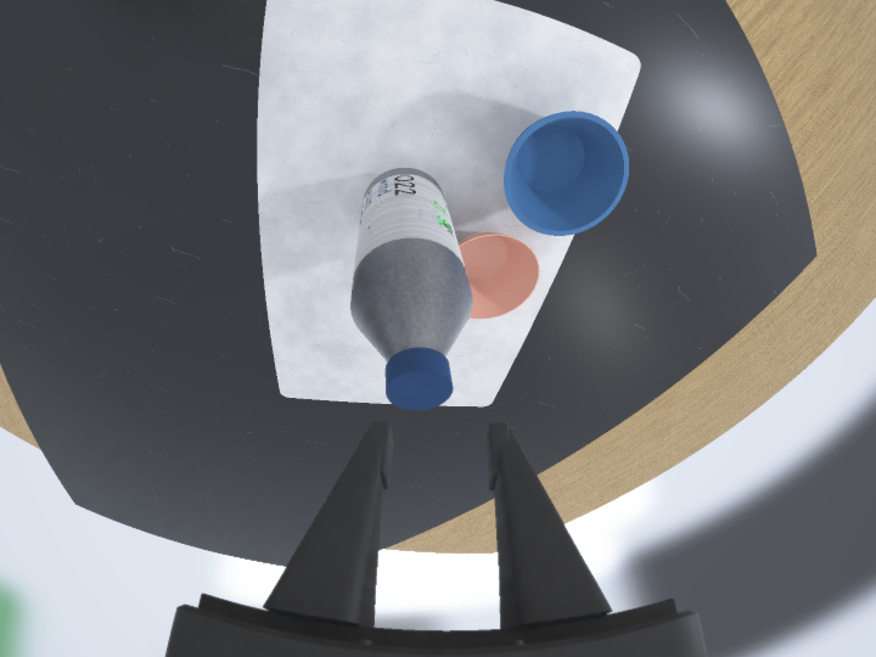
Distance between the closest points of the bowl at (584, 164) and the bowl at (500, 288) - 0.015 m
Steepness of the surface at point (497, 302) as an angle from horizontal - 63 deg
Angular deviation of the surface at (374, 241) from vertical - 0 deg
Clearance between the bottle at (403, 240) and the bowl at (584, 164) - 0.042 m
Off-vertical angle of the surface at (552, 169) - 90 deg
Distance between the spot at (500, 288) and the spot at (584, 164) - 0.135 m
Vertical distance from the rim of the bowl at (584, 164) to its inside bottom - 0.038 m
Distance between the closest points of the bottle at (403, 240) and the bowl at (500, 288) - 0.006 m
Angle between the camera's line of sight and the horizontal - 46 deg
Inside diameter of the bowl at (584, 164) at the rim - 0.090 m
